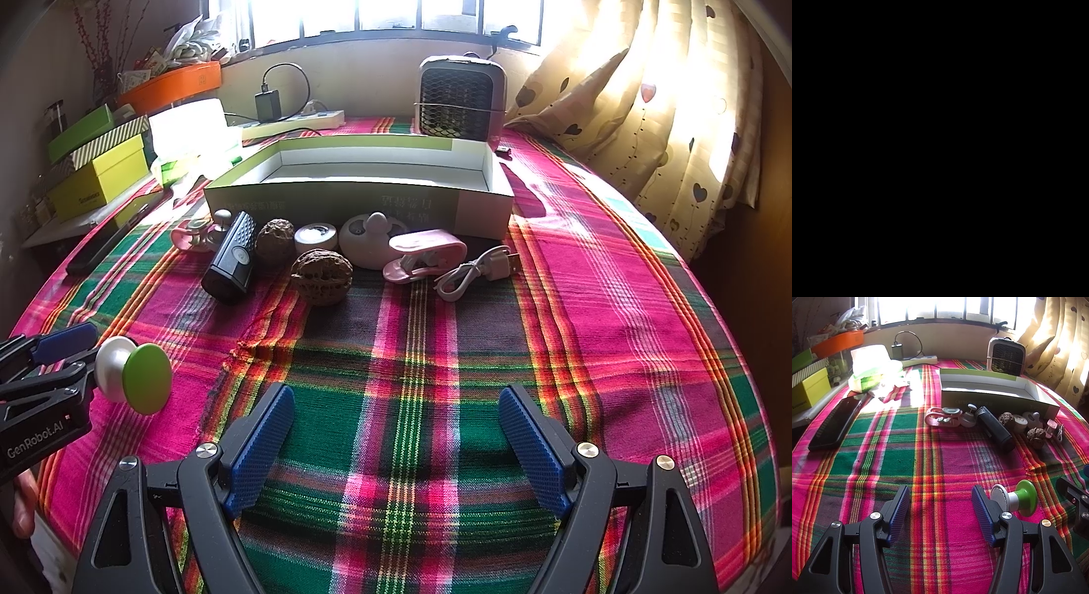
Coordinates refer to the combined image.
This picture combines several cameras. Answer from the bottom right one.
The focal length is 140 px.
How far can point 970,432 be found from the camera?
18.8 centimetres

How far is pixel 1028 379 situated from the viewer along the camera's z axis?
460 mm

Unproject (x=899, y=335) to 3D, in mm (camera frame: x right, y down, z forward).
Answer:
(-201, -543, 515)

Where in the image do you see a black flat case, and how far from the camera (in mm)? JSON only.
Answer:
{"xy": [833, 425], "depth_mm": 189}

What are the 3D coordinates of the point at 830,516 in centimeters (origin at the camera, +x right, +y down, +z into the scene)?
(-11.4, 7.1, 9.8)

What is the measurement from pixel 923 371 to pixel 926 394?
188 mm

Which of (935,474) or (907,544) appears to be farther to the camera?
(935,474)

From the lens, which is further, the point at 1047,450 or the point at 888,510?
the point at 1047,450

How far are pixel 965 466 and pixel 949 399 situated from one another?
10.7cm

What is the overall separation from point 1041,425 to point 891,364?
0.386 meters

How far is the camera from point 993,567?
0.073m

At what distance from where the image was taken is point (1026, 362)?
1.667 feet

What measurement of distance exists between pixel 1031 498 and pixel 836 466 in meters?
0.215

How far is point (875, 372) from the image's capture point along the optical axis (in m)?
0.311

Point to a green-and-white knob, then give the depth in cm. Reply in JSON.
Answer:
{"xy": [1018, 499], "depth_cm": 9.2}

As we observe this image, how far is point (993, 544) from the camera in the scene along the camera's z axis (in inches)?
2.31

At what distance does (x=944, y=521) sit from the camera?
0.347 ft

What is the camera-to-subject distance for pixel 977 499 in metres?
0.098

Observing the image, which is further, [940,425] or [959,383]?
[959,383]
